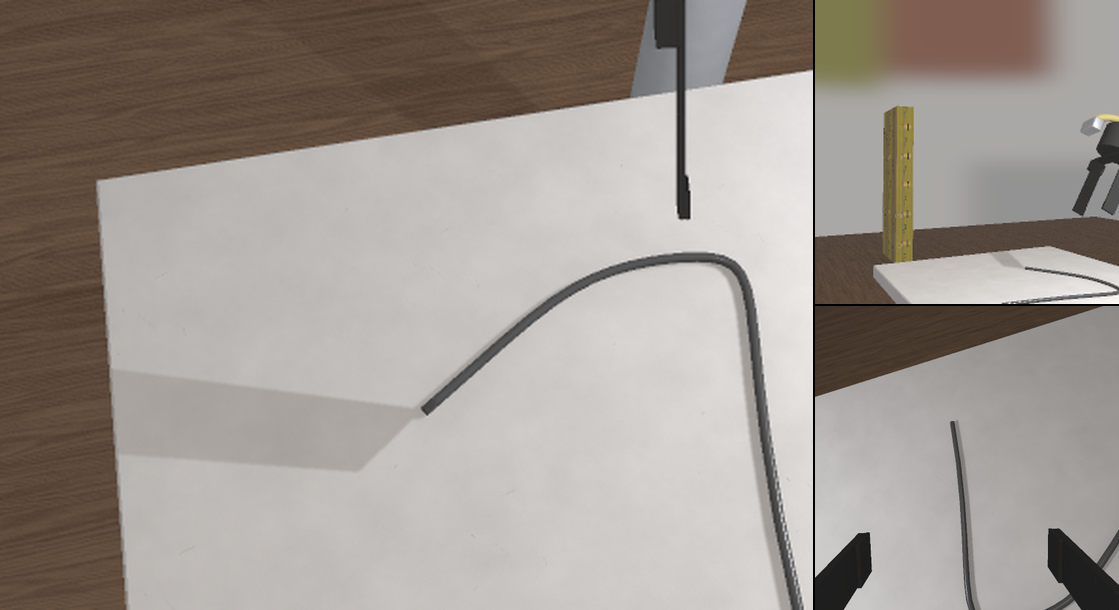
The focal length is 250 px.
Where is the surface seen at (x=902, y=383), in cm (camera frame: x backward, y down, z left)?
(-40.4, -12.4, 10.7)

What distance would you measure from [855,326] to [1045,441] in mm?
1574

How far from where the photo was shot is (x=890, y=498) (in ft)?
1.07

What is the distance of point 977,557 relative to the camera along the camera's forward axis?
0.932ft

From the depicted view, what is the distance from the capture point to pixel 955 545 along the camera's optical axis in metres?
0.29

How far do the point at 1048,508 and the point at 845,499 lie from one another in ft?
0.87

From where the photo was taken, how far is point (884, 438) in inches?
14.32

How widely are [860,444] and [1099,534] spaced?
0.34 meters

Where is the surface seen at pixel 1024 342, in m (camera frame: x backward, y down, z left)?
(-0.409, -0.192, -0.095)

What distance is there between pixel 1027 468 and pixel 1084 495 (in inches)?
2.88

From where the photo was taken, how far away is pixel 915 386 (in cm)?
39.7

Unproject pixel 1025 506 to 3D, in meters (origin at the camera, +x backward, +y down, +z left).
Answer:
(-0.301, 0.058, -0.071)

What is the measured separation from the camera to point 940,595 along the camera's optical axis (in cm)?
27.3

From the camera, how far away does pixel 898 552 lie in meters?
0.30

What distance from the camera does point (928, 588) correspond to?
0.908 ft

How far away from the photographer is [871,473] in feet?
1.12

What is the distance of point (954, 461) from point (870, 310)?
1.60m
